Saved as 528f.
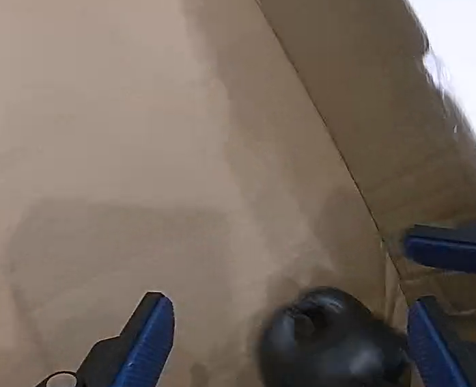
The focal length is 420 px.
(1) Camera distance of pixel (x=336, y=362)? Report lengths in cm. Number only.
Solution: 14.1
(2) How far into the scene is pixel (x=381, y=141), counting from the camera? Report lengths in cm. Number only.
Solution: 17.2
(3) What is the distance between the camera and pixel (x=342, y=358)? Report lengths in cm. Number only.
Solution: 14.2
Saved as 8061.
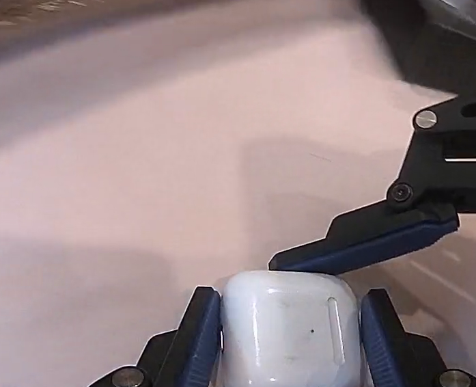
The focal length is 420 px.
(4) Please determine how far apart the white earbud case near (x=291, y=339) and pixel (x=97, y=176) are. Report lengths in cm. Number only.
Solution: 8.7
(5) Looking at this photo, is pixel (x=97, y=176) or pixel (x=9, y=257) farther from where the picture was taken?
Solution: pixel (x=97, y=176)
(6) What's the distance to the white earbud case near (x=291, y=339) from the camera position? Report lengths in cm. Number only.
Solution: 11.4
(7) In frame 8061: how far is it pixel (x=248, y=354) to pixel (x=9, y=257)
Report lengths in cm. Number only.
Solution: 8.3
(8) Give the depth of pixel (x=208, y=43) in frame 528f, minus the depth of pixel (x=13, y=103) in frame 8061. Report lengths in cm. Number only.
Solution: 2.8
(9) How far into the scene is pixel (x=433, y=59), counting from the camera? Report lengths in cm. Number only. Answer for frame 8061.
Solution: 21.3
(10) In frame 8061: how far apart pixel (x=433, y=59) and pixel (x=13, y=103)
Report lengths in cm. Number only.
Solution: 21.6
